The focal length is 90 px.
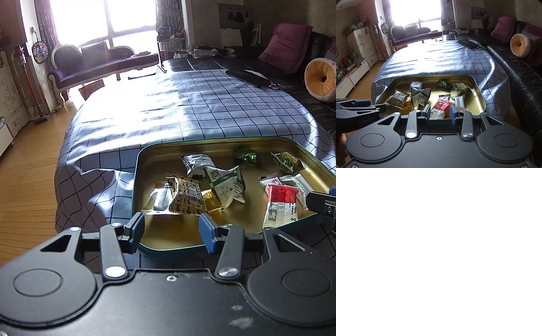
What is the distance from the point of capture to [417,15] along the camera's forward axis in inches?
99.87

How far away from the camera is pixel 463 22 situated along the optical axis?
6.412 feet

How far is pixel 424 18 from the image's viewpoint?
8.560 feet

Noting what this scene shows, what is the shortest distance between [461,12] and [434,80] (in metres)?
2.296

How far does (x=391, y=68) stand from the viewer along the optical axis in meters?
0.477

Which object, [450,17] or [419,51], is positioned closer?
[419,51]

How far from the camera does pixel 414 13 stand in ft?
8.116

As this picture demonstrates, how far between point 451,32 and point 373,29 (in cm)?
215.8

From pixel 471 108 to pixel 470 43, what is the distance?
478 millimetres

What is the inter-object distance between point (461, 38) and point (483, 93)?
1629 mm

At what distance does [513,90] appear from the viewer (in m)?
0.692

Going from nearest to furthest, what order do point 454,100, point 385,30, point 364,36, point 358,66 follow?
point 454,100
point 358,66
point 364,36
point 385,30

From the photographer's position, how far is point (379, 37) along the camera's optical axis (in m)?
2.129

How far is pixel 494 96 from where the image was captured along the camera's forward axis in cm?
24.0

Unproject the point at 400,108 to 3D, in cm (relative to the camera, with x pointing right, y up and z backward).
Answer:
(-11.4, -6.8, -25.4)

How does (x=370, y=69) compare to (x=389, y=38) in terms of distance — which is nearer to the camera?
(x=370, y=69)

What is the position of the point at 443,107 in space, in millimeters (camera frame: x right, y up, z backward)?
(8, -55, -229)

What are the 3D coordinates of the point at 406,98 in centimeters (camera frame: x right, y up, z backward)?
(-10.0, -4.4, -27.8)

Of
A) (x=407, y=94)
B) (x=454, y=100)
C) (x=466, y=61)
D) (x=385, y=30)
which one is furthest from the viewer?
(x=385, y=30)

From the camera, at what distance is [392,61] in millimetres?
552

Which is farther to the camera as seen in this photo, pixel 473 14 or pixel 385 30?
pixel 385 30

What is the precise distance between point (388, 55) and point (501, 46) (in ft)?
9.315

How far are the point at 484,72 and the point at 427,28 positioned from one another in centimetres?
295.0
